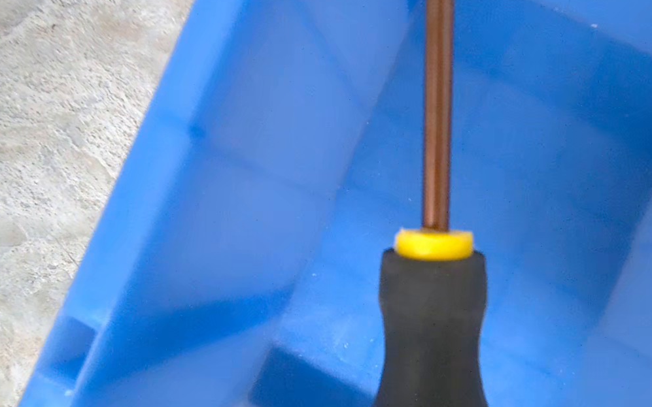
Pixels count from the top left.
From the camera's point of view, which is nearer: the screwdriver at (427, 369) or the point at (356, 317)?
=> The screwdriver at (427, 369)
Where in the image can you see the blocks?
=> Not found
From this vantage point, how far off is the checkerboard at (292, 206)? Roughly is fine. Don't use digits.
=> Can't see any checkerboard
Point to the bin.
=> (165, 195)
